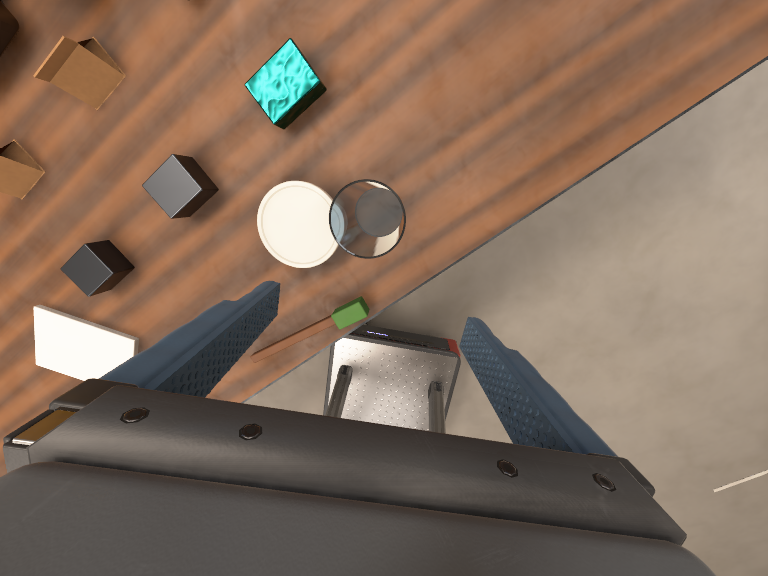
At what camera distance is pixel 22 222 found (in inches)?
16.75

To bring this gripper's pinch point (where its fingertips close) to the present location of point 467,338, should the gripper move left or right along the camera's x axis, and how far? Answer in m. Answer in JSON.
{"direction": "right", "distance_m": 0.063}

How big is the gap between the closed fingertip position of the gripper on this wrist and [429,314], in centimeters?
117.7

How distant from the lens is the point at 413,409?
1294 millimetres

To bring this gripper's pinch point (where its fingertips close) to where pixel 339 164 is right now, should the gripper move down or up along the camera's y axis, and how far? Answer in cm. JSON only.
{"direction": "up", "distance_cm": 17.2}

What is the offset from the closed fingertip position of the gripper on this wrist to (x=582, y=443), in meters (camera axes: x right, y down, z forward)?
(0.073, 0.032, -0.108)

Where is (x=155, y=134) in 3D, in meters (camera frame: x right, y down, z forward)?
(-0.287, -0.193, 0.376)

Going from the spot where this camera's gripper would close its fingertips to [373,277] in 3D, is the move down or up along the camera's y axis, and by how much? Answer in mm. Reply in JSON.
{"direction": "up", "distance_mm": 34}

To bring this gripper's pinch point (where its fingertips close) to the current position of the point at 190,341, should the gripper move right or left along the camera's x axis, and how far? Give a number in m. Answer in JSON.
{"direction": "left", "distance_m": 0.065}

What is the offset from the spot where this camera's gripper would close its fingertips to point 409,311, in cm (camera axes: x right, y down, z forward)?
(12.4, 8.8, 115.6)

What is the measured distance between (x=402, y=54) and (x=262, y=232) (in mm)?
257

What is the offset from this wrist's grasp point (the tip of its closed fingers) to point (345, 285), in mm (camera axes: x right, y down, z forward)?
(-46, -23, 209)

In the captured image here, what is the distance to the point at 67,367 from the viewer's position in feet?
1.591

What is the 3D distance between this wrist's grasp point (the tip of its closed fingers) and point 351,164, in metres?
0.238

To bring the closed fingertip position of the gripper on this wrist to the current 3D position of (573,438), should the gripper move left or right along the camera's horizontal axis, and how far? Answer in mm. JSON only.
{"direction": "right", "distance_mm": 71}

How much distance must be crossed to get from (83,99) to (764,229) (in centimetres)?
198.6

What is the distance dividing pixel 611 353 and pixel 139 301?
5.512 ft

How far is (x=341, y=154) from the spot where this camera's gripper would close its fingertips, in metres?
0.246

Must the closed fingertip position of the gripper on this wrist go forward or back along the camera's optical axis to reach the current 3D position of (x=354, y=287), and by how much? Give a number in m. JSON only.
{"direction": "forward", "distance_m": 0.209}

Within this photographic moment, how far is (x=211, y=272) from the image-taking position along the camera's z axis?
16.78 inches
